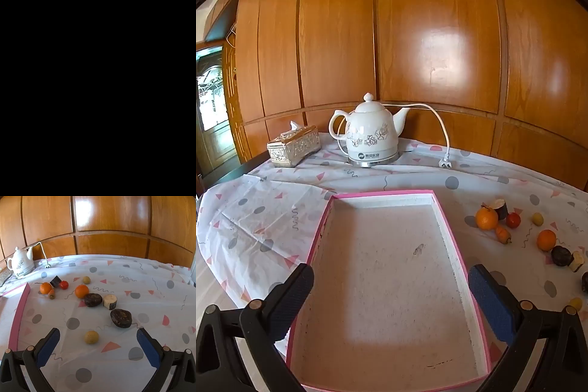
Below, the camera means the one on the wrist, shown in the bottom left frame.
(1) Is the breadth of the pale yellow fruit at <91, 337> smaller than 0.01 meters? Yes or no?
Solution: No.
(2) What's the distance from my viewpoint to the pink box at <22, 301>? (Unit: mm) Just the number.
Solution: 228
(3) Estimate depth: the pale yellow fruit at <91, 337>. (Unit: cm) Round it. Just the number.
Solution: 16
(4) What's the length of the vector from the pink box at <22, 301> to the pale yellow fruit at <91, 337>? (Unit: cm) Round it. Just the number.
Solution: 25
